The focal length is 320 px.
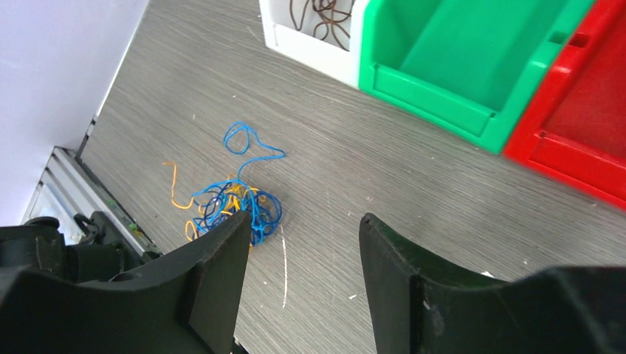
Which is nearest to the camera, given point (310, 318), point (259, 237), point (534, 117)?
point (534, 117)

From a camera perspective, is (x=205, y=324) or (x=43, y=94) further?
(x=43, y=94)

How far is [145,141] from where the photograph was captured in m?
0.456

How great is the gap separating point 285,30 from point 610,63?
0.819ft

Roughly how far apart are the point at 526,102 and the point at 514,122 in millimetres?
14

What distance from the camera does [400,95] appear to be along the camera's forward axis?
0.245m

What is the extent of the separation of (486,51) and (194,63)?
0.350 meters

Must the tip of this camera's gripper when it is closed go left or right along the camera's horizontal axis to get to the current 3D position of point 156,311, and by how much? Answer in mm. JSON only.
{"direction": "left", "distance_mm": 25}

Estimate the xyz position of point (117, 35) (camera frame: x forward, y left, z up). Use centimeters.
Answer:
(57.7, 35.0, 26.6)

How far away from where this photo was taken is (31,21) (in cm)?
48.6

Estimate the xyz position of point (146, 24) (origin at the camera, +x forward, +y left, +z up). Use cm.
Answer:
(50.3, 25.9, 24.9)

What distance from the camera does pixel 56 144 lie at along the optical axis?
0.588 m

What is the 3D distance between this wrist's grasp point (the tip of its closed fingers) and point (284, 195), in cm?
17.9

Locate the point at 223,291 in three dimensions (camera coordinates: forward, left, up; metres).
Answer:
(0.102, 0.028, -0.036)

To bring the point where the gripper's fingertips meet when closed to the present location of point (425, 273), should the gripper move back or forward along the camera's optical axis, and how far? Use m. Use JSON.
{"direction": "back", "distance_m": 0.073}

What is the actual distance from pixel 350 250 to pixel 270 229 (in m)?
0.087

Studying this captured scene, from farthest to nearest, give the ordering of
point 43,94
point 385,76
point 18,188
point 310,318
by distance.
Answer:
point 18,188 > point 43,94 > point 310,318 > point 385,76

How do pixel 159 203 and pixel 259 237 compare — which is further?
pixel 159 203

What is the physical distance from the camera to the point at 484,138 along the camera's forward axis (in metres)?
0.212

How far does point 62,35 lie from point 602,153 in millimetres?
703

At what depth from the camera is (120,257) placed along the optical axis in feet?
1.361

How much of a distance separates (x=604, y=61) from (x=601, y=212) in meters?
0.102

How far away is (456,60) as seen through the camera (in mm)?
262

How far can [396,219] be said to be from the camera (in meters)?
0.269

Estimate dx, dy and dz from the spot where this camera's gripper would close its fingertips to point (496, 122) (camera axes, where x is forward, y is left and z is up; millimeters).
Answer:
(52, -122, 55)

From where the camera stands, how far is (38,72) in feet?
1.705
